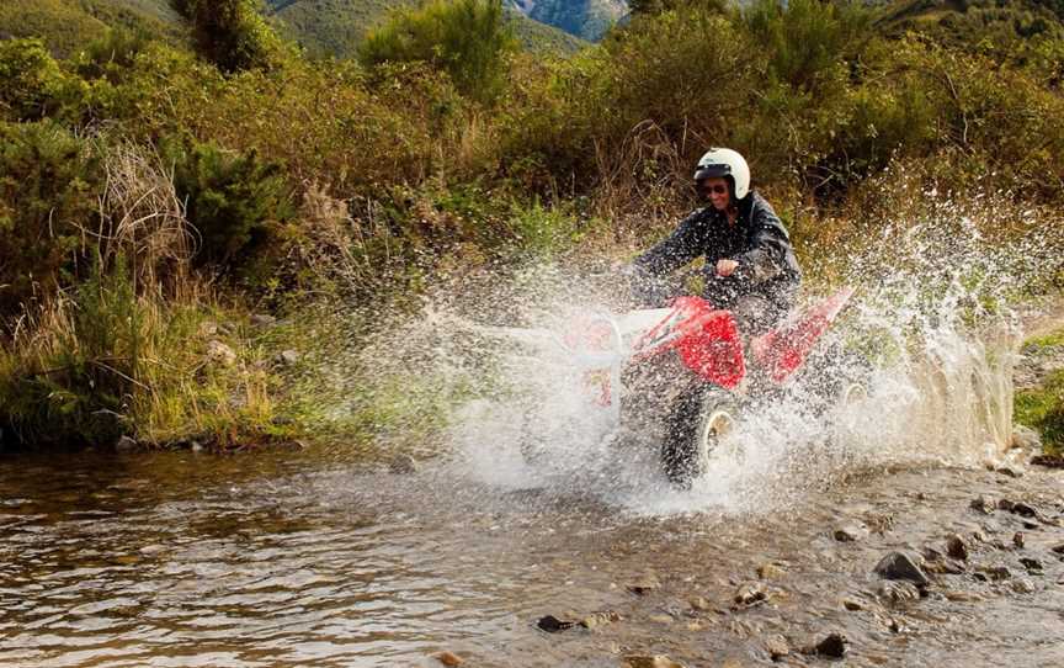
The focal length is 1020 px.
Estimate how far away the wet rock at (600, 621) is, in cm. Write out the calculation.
Edges: (580, 625), (617, 613)
Actual size ≈ 16.9 cm
Size in pixels = √((617 - 580)² + (625 - 613)²) = 39 px
Distance from the camera = focal length × actual size / size in pixels = 1020 × 16.9 / 39 = 442.0 cm
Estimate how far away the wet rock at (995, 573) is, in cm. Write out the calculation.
Edges: (973, 573), (1012, 573)
Actual size ≈ 18.0 cm
Size in pixels = 1012 - 973 = 39 px
Distance from the camera = focal length × actual size / size in pixels = 1020 × 18.0 / 39 = 470.8 cm
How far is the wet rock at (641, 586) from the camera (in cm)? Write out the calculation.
Edges: (627, 590), (659, 580)
Actual size ≈ 15.5 cm
Size in pixels = √((659 - 627)² + (590 - 580)²) = 34 px
Distance from the camera = focal length × actual size / size in pixels = 1020 × 15.5 / 34 = 465.0 cm
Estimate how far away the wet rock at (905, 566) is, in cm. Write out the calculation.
Edges: (874, 569), (930, 580)
Actual size ≈ 25.9 cm
Size in pixels = √((930 - 874)² + (580 - 569)²) = 57 px
Distance from the camera = focal length × actual size / size in pixels = 1020 × 25.9 / 57 = 463.5 cm
